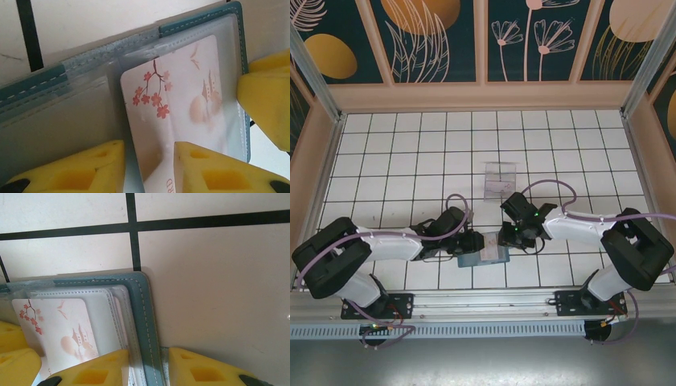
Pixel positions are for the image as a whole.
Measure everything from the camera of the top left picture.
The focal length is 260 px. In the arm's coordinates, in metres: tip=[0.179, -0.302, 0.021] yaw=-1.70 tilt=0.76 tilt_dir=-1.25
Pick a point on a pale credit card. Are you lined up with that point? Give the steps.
Pale credit card: at (179, 91)
Where the gripper would land, going straight down: (141, 148)
Gap right in the picture ~ 0.022 m
Gap up in the picture ~ 0.019 m
Picture right, in the arm's axes = (cos(yaw), sin(yaw)) = (cos(-1.70), sin(-1.70)) = (-0.129, -0.992)
Picture up, in the arm's axes = (-sin(yaw), cos(yaw)) = (0.992, -0.129)
Move = gap right * picture right + gap up * picture up = 0.022 * (-0.129, -0.992) + 0.019 * (0.992, -0.129) = (0.016, -0.024) m
Goal = tip + move = (0.179, -0.302) + (0.016, -0.024) = (0.195, -0.326) m
Distance to move = sqrt(0.016**2 + (-0.024)**2) = 0.029 m
Lined up (within 0.02 m)? 0.029 >= 0.02, so no
